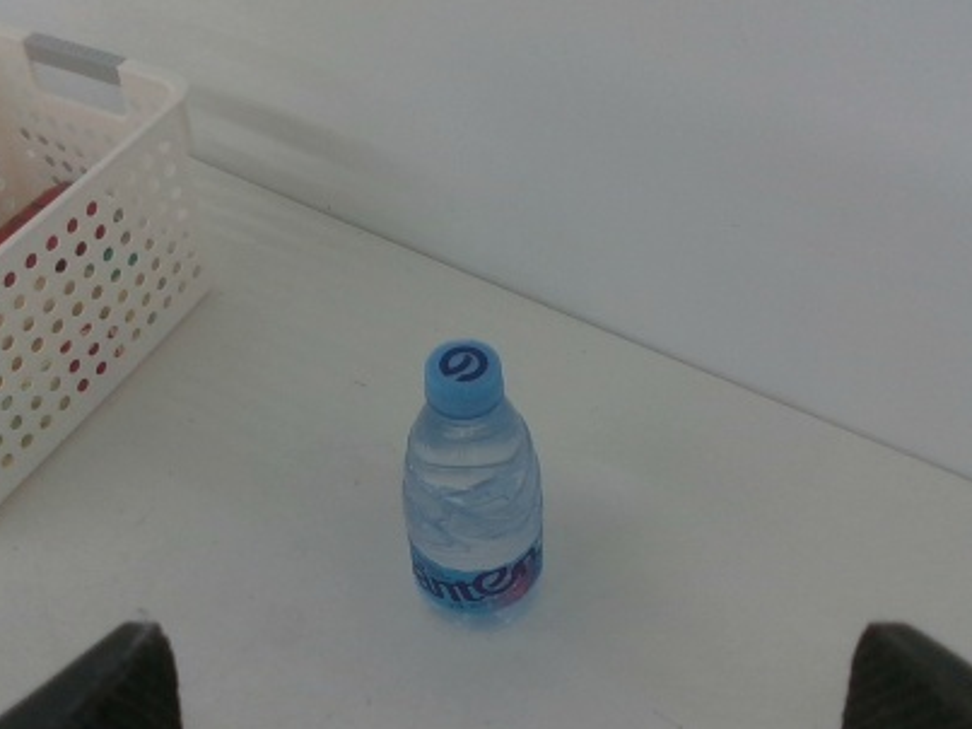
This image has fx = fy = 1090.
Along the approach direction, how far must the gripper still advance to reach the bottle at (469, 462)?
about 31.9 cm
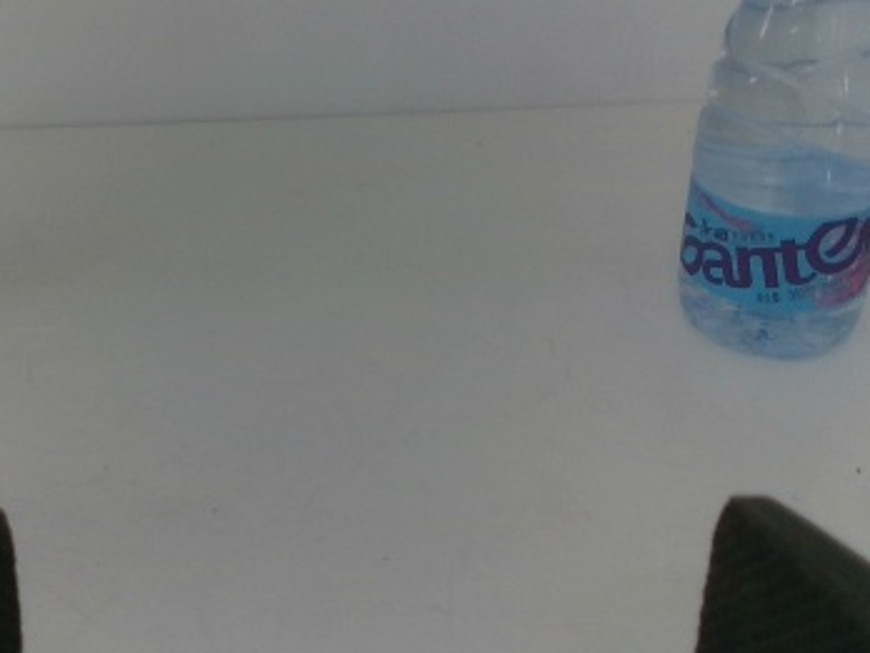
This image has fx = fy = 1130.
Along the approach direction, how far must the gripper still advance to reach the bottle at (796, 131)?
about 26.0 cm
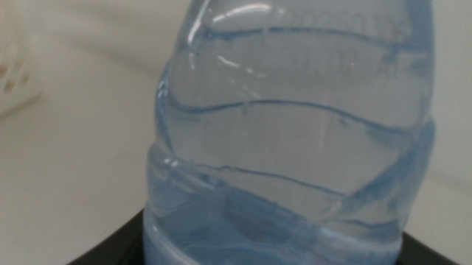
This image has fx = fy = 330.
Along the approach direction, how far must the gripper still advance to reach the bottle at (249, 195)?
about 10.7 cm
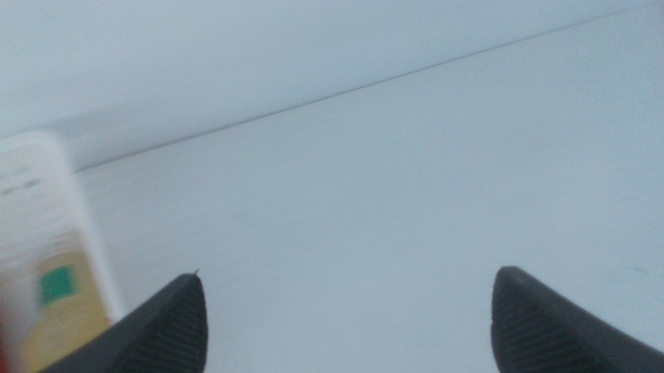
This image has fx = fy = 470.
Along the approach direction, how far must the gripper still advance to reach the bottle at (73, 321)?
about 20.4 cm
